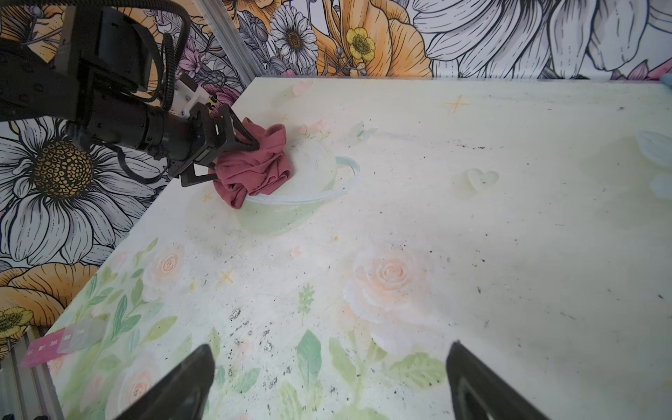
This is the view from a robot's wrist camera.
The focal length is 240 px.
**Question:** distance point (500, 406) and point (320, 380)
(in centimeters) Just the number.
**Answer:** 22.5

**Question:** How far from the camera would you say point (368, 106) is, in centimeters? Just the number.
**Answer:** 42.6

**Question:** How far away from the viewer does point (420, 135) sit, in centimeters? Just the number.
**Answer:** 35.6

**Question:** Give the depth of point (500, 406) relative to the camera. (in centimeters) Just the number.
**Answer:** 6.3

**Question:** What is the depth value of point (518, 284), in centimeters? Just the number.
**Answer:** 23.0

